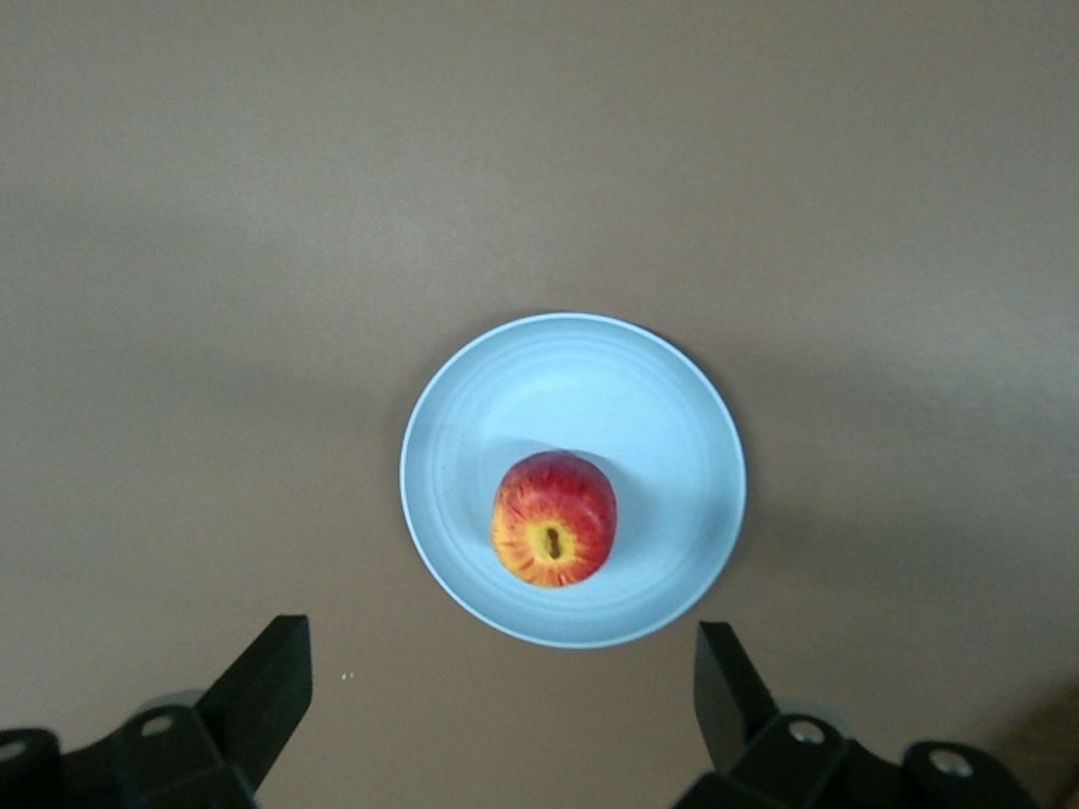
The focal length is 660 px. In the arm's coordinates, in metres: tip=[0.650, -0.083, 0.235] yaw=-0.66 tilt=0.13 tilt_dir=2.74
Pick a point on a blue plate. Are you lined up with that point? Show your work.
Blue plate: pixel (590, 386)
Where the gripper would land: (566, 492)
Gap right in the image: about 0.010 m
Gap up in the image: about 0.049 m
Image right, in the arm's axes = (cos(yaw), sin(yaw)) = (cos(-0.66), sin(-0.66)) = (0.790, -0.613)
Image up, in the arm's axes = (-sin(yaw), cos(yaw)) = (0.613, 0.790)
Move = gap right * image right + gap up * image up = 0.010 * (0.790, -0.613) + 0.049 * (0.613, 0.790) = (0.038, 0.033) m
New position = tip + move = (0.650, -0.083) + (0.038, 0.033) = (0.688, -0.050) m
Distance to move = sqrt(0.038^2 + 0.033^2) = 0.050 m
Lined up (within 0.02 m)? 0.050 >= 0.02, so no
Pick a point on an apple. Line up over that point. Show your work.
Apple: pixel (557, 513)
Where the gripper would land: (566, 492)
Gap right in the image: about -0.004 m
Gap up in the image: about -0.011 m
Image right, in the arm's axes = (cos(yaw), sin(yaw)) = (cos(-0.66), sin(-0.66)) = (0.790, -0.613)
Image up, in the arm's axes = (-sin(yaw), cos(yaw)) = (0.613, 0.790)
Move = gap right * image right + gap up * image up = -0.004 * (0.790, -0.613) + (-0.011) * (0.613, 0.790) = (-0.010, -0.006) m
New position = tip + move = (0.650, -0.083) + (-0.010, -0.006) = (0.640, -0.089) m
Distance to move = sqrt((-0.010)^2 + (-0.006)^2) = 0.012 m
Lined up to begin with (within 0.02 m)? 0.012 < 0.02, so yes
